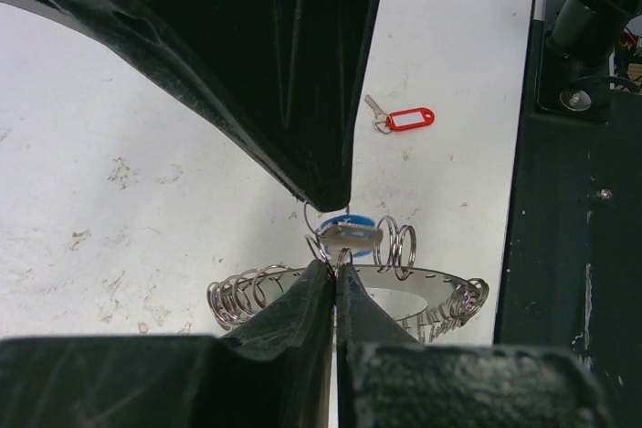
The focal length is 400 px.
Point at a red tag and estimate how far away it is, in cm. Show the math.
Position in the image: (415, 118)
Edges: (387, 123), (434, 114)
Size in the image = √((434 − 387)² + (123 − 114)²) = 48 px
Actual size ≈ 4.8 cm
Distance = focal length × actual size / size in the image = 400 × 4.8 / 48 = 40.0 cm
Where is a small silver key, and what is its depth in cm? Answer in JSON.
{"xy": [380, 116], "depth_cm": 39.1}
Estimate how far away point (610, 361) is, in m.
0.284
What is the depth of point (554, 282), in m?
0.312
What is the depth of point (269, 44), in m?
0.098
